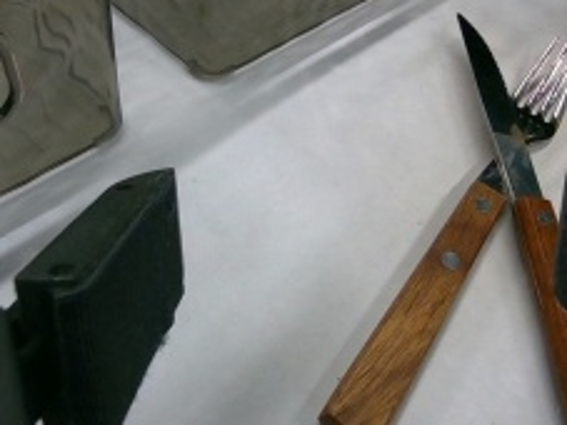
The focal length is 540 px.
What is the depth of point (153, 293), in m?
0.083
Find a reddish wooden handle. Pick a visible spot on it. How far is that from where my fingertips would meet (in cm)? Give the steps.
Where the fingertips would meet: at (373, 199), depth ≈ 11.4 cm
Reddish wooden handle: at (365, 401), depth ≈ 13.8 cm
Forward = object depth − fingertip depth = 13.8 − 11.4 = 2.4 cm
Right of the fingertips ≈ 0.0 cm
Down from the fingertips ≈ 5.3 cm
Total distance = √(forward² + right² + down²) = √(2.4² + 0.0² + 5.3²) = 5.8 cm
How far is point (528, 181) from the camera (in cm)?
19.8
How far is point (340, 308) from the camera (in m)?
0.164
